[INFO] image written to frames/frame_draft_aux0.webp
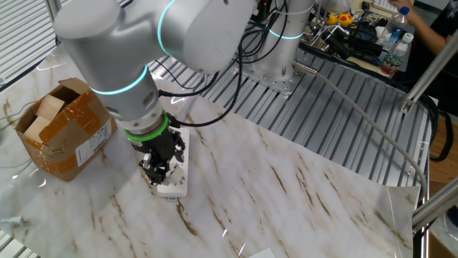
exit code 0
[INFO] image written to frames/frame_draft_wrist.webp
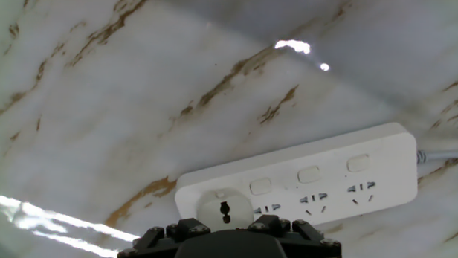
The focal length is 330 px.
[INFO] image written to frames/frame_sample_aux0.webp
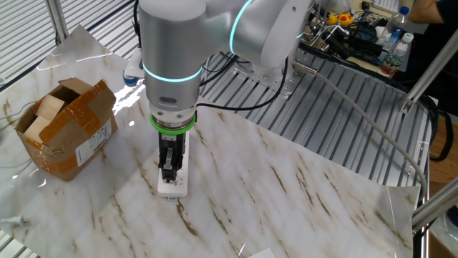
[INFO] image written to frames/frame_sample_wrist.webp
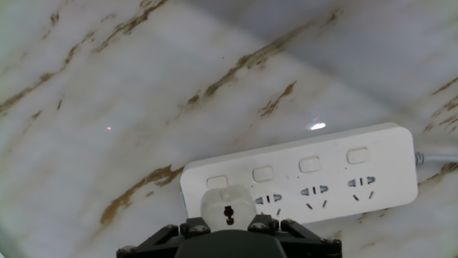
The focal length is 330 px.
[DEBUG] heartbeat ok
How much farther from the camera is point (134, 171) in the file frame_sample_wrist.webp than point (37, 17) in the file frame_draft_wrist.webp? 3.0 in.
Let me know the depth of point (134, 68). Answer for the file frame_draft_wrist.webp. About 10.8 in.
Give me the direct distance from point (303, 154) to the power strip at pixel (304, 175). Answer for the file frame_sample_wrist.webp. About 0.8 in.
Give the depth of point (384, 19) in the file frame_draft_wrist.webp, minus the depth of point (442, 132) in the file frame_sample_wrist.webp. -2.2 in.
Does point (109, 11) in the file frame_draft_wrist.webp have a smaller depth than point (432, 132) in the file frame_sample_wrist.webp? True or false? True.
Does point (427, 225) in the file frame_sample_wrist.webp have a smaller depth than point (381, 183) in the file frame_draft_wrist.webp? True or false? False.
